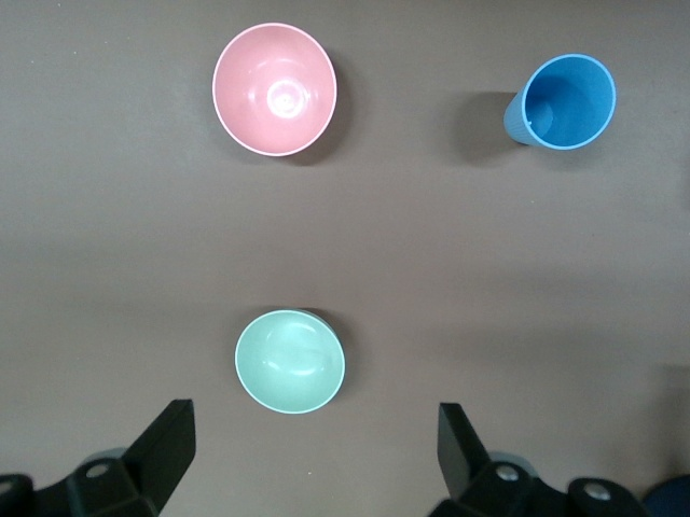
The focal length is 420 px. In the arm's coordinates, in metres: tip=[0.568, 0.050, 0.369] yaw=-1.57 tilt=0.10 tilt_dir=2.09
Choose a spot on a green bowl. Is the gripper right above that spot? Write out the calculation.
Green bowl: at (288, 354)
Going straight down, the gripper lands at: (361, 259)
Gap right in the image ≈ -0.097 m
Gap up in the image ≈ -0.129 m
Image right, in the arm's axes = (cos(yaw), sin(yaw)) = (cos(-1.57), sin(-1.57)) = (0.001, -1.000)
Image up, in the arm's axes = (-sin(yaw), cos(yaw)) = (1.000, 0.001)
Move = gap right × image right + gap up × image up = -0.097 × (0.001, -1.000) + (-0.129) × (1.000, 0.001) = (-0.129, 0.097) m
New position = tip + move = (0.568, 0.050) + (-0.129, 0.097) = (0.439, 0.147) m
Distance to move = √((-0.129)² + 0.097²) = 0.161 m
Lined up (within 0.02 m)? 0.161 ≥ 0.02, so no
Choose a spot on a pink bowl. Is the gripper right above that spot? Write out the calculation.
Pink bowl: at (274, 75)
Going straight down, the gripper lands at: (361, 259)
Gap right in the image ≈ -0.100 m
Gap up in the image ≈ 0.218 m
Image right, in the arm's axes = (cos(yaw), sin(yaw)) = (cos(-1.57), sin(-1.57)) = (0.001, -1.000)
Image up, in the arm's axes = (-sin(yaw), cos(yaw)) = (1.000, 0.001)
Move = gap right × image right + gap up × image up = -0.100 × (0.001, -1.000) + 0.218 × (1.000, 0.001) = (0.218, 0.100) m
New position = tip + move = (0.568, 0.050) + (0.218, 0.100) = (0.786, 0.150) m
Distance to move = √(0.218² + 0.100²) = 0.240 m
Lined up (within 0.02 m)? 0.240 ≥ 0.02, so no
